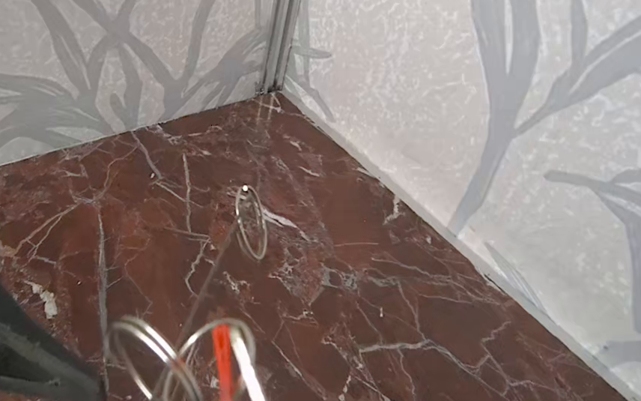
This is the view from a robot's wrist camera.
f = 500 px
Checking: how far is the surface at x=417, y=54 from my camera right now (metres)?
0.702
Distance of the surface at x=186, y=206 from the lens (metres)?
0.626
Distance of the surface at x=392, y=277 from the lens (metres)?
0.637
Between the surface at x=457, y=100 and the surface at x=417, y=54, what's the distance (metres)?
0.080
